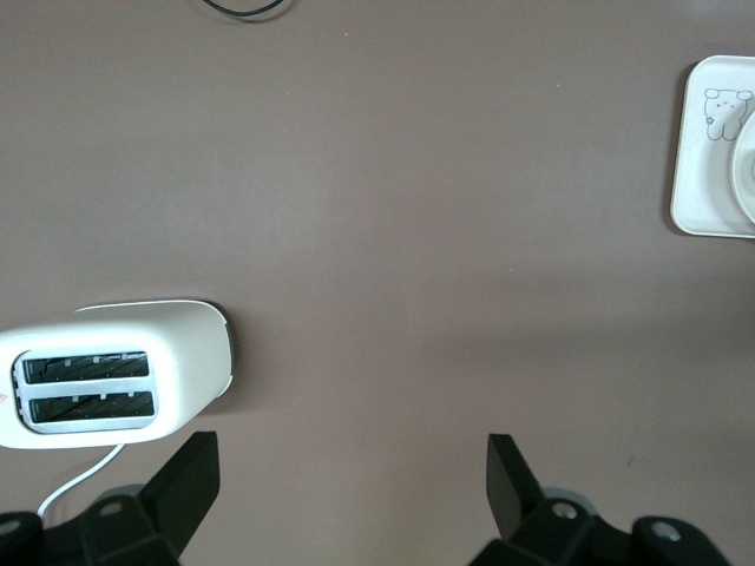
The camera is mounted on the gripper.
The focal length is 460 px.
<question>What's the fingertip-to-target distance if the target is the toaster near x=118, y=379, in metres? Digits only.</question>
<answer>0.397</answer>
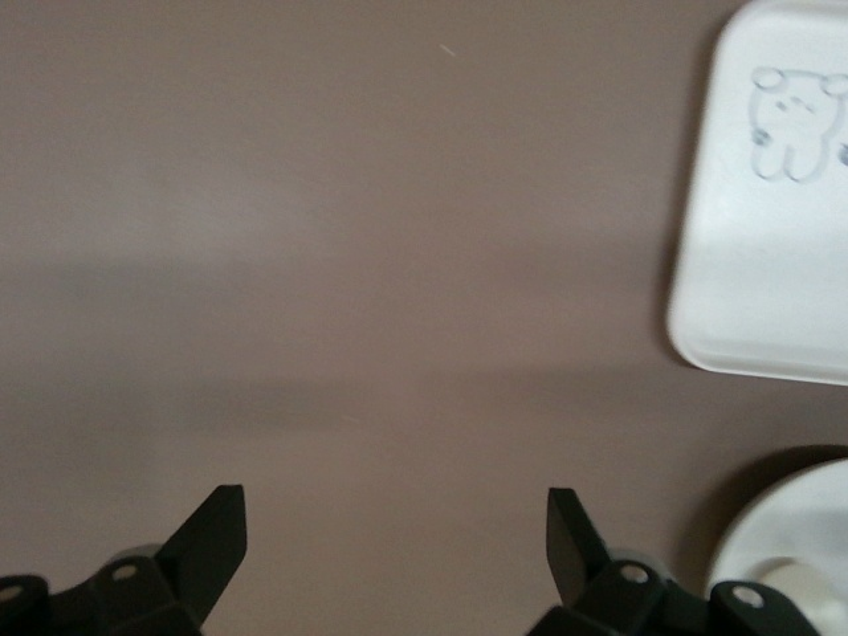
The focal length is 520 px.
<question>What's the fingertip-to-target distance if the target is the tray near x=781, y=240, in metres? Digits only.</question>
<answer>0.298</answer>
